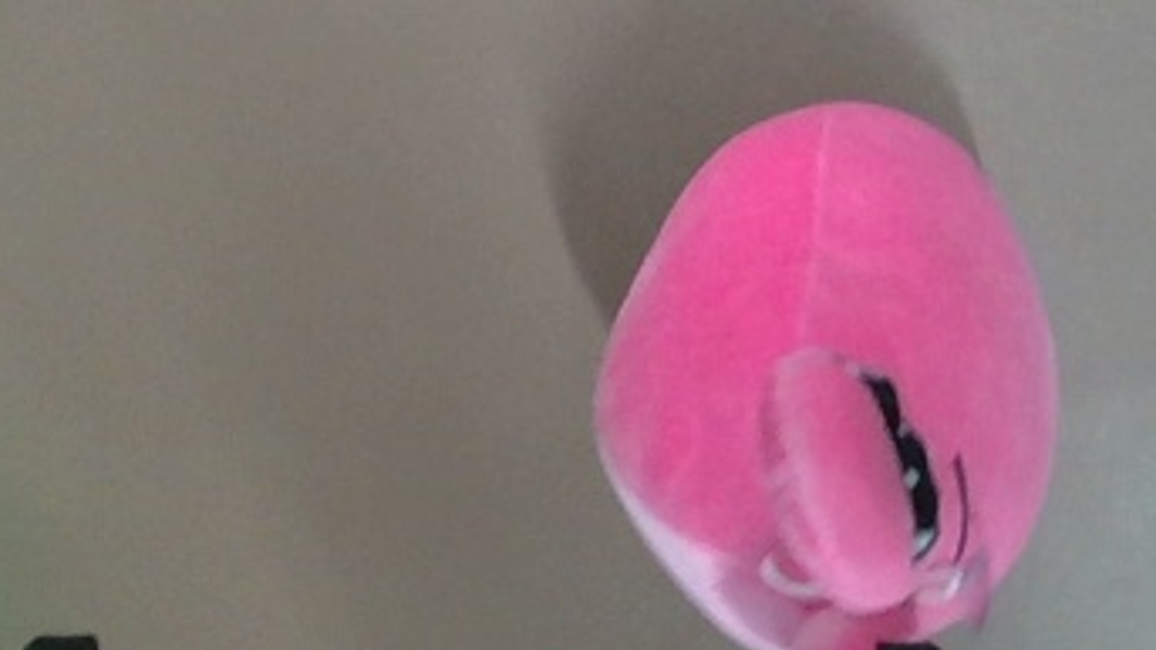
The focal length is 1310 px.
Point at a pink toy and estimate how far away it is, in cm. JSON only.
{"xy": [827, 375], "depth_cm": 30.5}
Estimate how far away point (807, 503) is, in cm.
29.3
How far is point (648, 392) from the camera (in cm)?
37.7
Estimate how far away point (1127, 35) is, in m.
0.435
